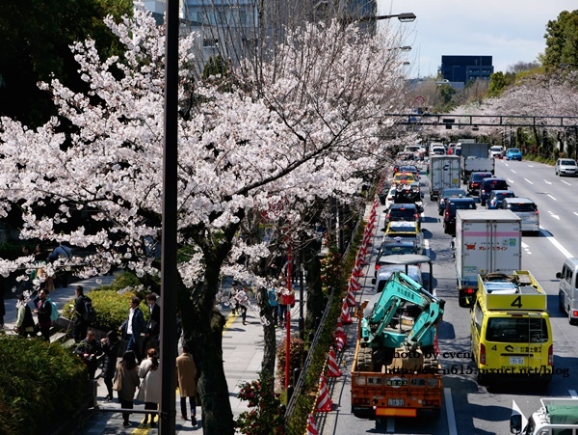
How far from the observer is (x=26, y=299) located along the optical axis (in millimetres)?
16297

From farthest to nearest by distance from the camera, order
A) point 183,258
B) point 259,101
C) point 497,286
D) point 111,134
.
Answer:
point 183,258
point 497,286
point 259,101
point 111,134

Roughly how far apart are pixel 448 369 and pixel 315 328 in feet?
13.6

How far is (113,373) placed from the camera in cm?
2025

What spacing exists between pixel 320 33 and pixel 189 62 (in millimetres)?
6677

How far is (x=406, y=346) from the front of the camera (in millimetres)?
19938

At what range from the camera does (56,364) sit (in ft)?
58.2

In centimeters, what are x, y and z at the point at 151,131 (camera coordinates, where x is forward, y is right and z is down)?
(1406, -209, -130)

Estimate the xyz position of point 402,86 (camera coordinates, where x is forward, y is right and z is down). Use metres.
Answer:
(57.25, 7.00, -8.10)

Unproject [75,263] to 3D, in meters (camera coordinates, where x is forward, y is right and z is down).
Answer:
(14.48, -3.34, 0.72)

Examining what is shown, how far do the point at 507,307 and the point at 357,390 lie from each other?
4623 millimetres

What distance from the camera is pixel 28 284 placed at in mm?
30328

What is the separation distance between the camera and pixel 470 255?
30.9 meters

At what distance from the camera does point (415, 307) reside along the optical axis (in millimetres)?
22531

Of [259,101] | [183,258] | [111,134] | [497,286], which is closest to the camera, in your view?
[111,134]

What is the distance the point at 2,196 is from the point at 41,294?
7769 millimetres

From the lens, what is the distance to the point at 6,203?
14.7 metres

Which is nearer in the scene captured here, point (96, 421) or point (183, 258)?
point (96, 421)

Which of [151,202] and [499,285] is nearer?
[151,202]

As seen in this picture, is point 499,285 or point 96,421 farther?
point 499,285

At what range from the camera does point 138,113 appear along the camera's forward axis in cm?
1417

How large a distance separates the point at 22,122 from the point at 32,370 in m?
22.2

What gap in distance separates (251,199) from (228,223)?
28.7 inches
